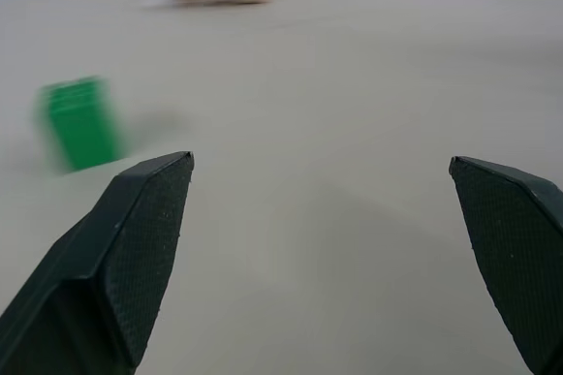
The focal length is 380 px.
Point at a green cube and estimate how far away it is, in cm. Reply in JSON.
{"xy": [78, 117], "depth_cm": 19.1}
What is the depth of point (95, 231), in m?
0.06
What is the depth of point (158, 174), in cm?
7.8
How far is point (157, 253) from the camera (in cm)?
7.5
